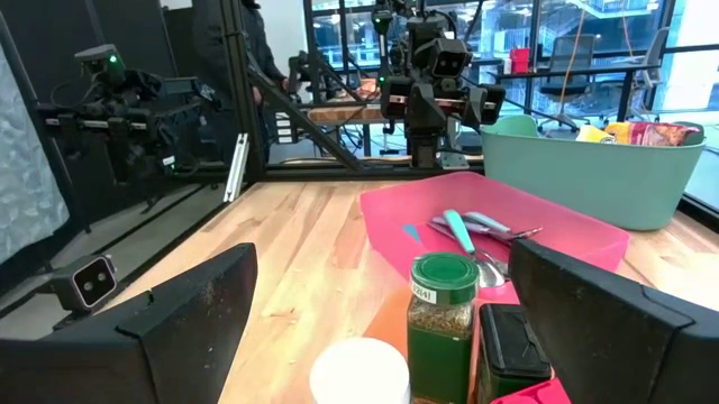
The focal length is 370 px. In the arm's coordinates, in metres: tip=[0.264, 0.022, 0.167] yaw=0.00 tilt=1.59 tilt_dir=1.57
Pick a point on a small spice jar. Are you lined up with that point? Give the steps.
Small spice jar: pixel (445, 273)
Going straight down, the gripper lands: below the picture
Error right in the picture ~ 0.035 m
Error up in the picture ~ 0.107 m
Picture right, in the arm's axes = (cos(yaw), sin(yaw)) = (cos(0.00), sin(0.00)) = (1.000, 0.000)
Picture up, in the arm's axes = (-sin(yaw), cos(yaw)) = (0.000, 1.000)
Move = error right * picture right + error up * picture up = 0.035 * (1.000, 0.000) + 0.107 * (0.000, 1.000) = (0.035, 0.107) m
Goal = tip + move = (0.264, 0.022) + (0.035, 0.107) = (0.299, 0.129) m
Distance to move = sqrt(0.035**2 + 0.107**2) = 0.113 m
Lined up (within 0.02 m)? 0.113 >= 0.02, so no
